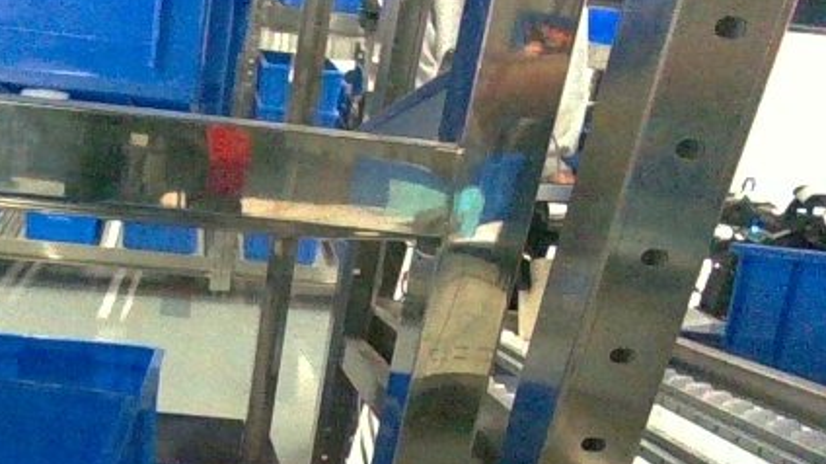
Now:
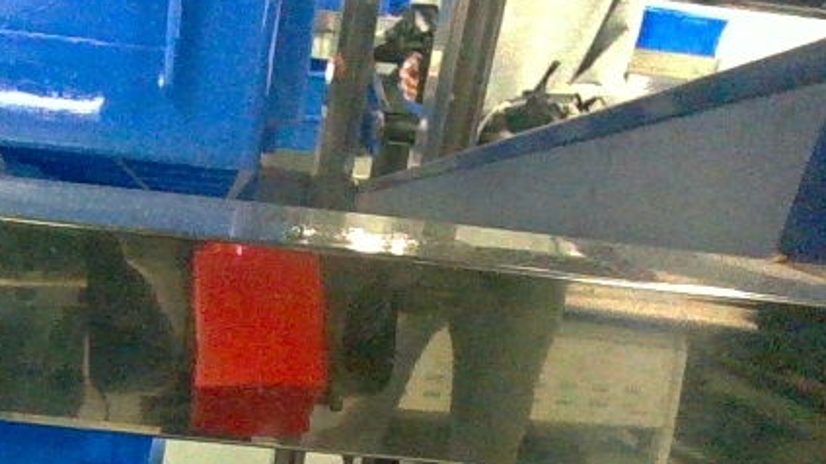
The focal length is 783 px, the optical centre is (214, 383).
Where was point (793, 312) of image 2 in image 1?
[411, 151]
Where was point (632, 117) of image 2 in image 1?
[432, 84]
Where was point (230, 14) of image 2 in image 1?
[180, 27]
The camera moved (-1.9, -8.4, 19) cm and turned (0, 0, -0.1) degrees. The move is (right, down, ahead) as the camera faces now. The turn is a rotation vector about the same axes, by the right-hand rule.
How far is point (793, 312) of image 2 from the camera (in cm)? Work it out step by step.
Match in image 1: (411, 151)
Lens distortion: small
With the camera's turn undone = (411, 151) rotated by (0, 0, 0.1) degrees = (411, 151)
Parallax in x = 411 − 793 = -382 px
Pixels from centre = 411 − 214 = 197 px
Depth = (focal length × move right − pixels from centre × move ahead) / parallax = (783 × (-1.9) − 197 × 19) / (-382) = (-1487.7 − 3743) / (-382) = -5230.7 / (-382) = 13.7 cm
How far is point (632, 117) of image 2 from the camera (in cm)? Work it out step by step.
Match in image 1: (432, 84)
Lens distortion: small
With the camera's turn undone = (432, 84) rotated by (0, 0, 0.1) degrees = (433, 84)
Parallax in x = 433 − 632 = -199 px
Pixels from centre = 433 − 214 = 219 px
Depth = (focal length × move right − pixels from centre × move ahead) / parallax = (783 × (-1.9) − 219 × 19) / (-199) = (-1487.7 − 4161) / (-199) = -5648.7 / (-199) = 28.4 cm
